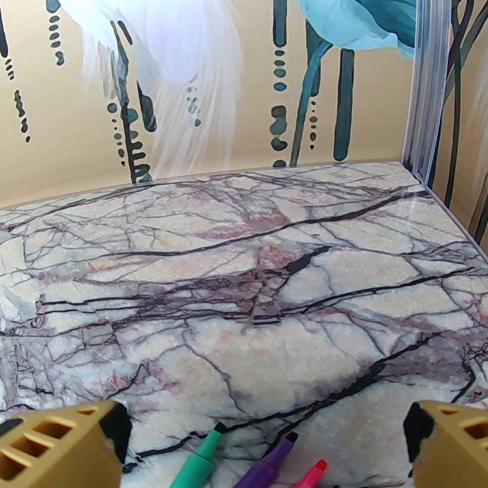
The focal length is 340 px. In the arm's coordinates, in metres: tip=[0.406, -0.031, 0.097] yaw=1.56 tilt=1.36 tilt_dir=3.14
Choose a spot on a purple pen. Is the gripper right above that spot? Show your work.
Purple pen: at (273, 460)
Where the gripper would land: (278, 459)
Gap right in the image ≈ -0.002 m
Gap up in the image ≈ -0.001 m
Image right, in the arm's axes = (cos(yaw), sin(yaw)) = (cos(1.56), sin(1.56)) = (0.011, 1.000)
Image up, in the arm's axes = (-sin(yaw), cos(yaw)) = (-1.000, 0.011)
Move = gap right × image right + gap up × image up = -0.002 × (0.011, 1.000) + (-0.001) × (-1.000, 0.011) = (0.001, -0.002) m
New position = tip + move = (0.406, -0.031) + (0.001, -0.002) = (0.407, -0.033) m
Length of the move = √(0.001² + (-0.002)²) = 0.002 m
Lined up (within 0.02 m)? 0.002 < 0.02, so yes
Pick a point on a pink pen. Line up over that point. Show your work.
Pink pen: at (315, 473)
Where the gripper would land: (278, 459)
Gap right in the image ≈ 0.019 m
Gap up in the image ≈ -0.010 m
Image right, in the arm's axes = (cos(yaw), sin(yaw)) = (cos(1.56), sin(1.56)) = (0.011, 1.000)
Image up, in the arm's axes = (-sin(yaw), cos(yaw)) = (-1.000, 0.011)
Move = gap right × image right + gap up × image up = 0.019 × (0.011, 1.000) + (-0.010) × (-1.000, 0.011) = (0.010, 0.019) m
New position = tip + move = (0.406, -0.031) + (0.010, 0.019) = (0.416, -0.012) m
Length of the move = √(0.010² + 0.019²) = 0.021 m
Already lined up (within 0.02 m)? 0.021 ≥ 0.02, so no
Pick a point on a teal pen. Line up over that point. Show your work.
Teal pen: at (201, 455)
Where the gripper would land: (278, 459)
Gap right in the image ≈ -0.041 m
Gap up in the image ≈ 0.001 m
Image right, in the arm's axes = (cos(yaw), sin(yaw)) = (cos(1.56), sin(1.56)) = (0.011, 1.000)
Image up, in the arm's axes = (-sin(yaw), cos(yaw)) = (-1.000, 0.011)
Move = gap right × image right + gap up × image up = -0.041 × (0.011, 1.000) + 0.001 × (-1.000, 0.011) = (-0.001, -0.041) m
New position = tip + move = (0.406, -0.031) + (-0.001, -0.041) = (0.405, -0.072) m
Length of the move = √((-0.001)² + (-0.041)²) = 0.041 m
Already lined up (within 0.02 m)? 0.041 ≥ 0.02, so no
